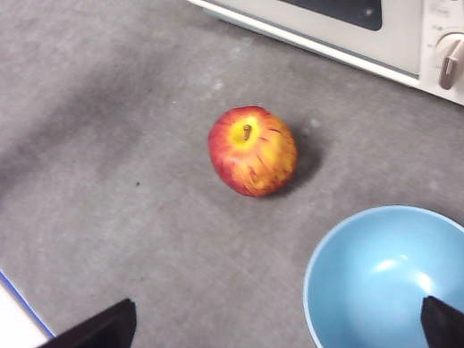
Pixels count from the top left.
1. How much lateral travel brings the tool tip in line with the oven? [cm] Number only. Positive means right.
9.6
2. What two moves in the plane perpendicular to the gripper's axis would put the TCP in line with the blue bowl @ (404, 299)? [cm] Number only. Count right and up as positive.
9.2, -9.5
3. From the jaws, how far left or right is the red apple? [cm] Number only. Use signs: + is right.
-2.1
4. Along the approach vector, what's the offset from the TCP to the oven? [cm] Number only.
23.2
